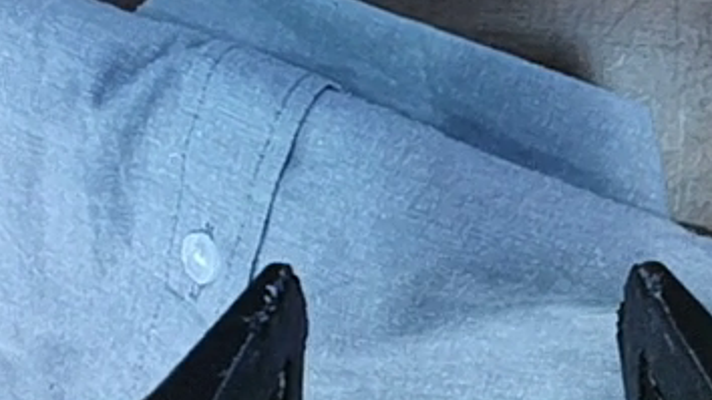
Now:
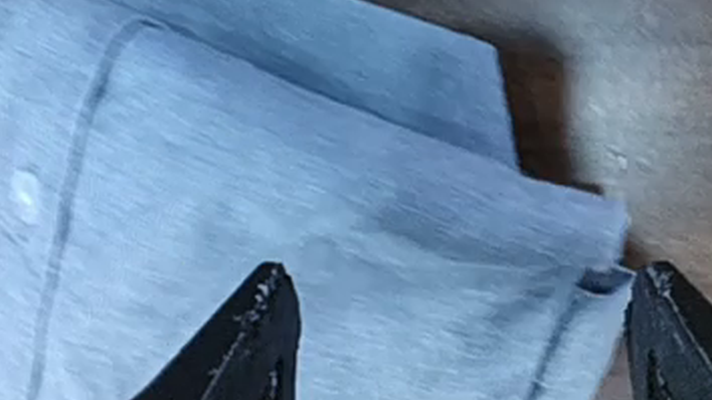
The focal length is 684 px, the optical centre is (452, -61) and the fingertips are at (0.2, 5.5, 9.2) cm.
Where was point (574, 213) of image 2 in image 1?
out of view
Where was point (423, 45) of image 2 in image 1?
[595, 109]
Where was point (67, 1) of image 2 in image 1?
[241, 61]
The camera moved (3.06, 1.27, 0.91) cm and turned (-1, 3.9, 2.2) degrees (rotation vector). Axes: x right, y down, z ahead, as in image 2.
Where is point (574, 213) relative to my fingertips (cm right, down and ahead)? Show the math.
Same point in image 1: out of view, so can't triangulate
Estimated depth ≈ 13.3 cm
Right of the camera ≈ 2.5 cm
Down from the camera ≈ 5.7 cm
From the fingertips = (right, down, depth) − fingertips = (2.5, 5.7, 13.3) − (0.2, 5.5, 9.2) = (2.3, 0.2, 4.1) cm
Between the fingers? no
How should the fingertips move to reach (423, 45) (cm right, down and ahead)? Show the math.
Same point in image 1: (595, 109)
Lens distortion: small
Without the rotation = (595, 109) rotated by (1, -3.9, -2.2) degrees = (553, 90)
Disparity in x = 553 − 423 = 130 px
Pixels from centre = 553 − 452 = 101 px
Depth = (focal length × move right − pixels from centre × move ahead) / disparity = (684 × 3.06 − 101 × 0.91) / 130 = (2093.04 − 91.91) / 130 = 2001.13 / 130 = 15.4 cm
Right of the camera = (x − centre x) × depth / focal length = (423 − 452) × 15.4 / 684 = -0.7 cm
Down from the camera = (y − centre y) × depth / focal length = (45 − (-61)) × 15.4 / 684 = 2.4 cm
From the fingertips = (right, down, depth) − fingertips = (-0.7, 2.4, 15.4) − (0.2, 5.5, 9.2) = (-0.9, -3.1, 6.2) cm
Between the fingers? no
